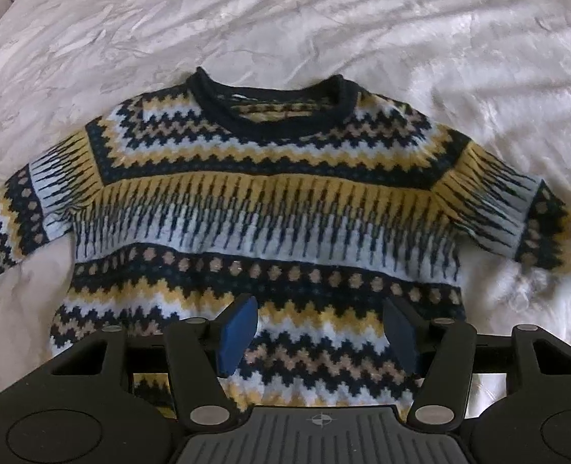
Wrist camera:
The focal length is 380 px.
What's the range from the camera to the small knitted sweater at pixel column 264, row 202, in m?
0.334

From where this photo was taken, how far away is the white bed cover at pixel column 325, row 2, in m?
0.471

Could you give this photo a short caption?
Patterned sweater laid flat on white fabric

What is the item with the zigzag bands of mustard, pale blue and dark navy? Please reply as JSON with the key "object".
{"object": "sweater"}

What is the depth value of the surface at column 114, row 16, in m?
0.523

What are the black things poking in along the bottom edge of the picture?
Gripper fingers

